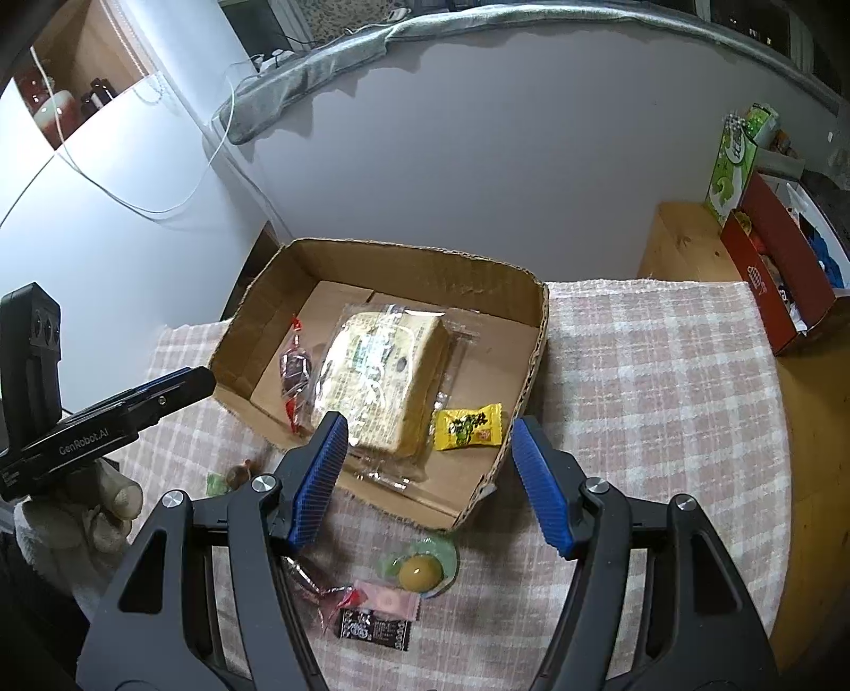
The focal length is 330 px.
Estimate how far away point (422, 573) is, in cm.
17.3
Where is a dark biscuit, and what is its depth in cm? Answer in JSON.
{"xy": [295, 372], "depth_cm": 24.7}
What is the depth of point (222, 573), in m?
0.208
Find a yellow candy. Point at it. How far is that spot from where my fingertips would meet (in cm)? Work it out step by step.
Where the fingertips would meet: pixel (429, 426), depth ≈ 12.9 cm
Yellow candy: pixel (468, 425), depth ≈ 21.5 cm
Ahead = object depth - fingertip depth = 21.5 - 12.9 = 8.6 cm
Right of the fingertips ≈ 2.7 cm
Down from the fingertips ≈ 2.4 cm
Straight-line distance = sqrt(ahead^2 + right^2 + down^2) = sqrt(8.6^2 + 2.7^2 + 2.4^2) = 9.3 cm
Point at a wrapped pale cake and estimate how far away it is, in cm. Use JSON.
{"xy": [383, 372], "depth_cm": 22.8}
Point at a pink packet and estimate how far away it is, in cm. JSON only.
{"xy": [387, 600], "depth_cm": 17.1}
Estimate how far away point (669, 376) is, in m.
0.199
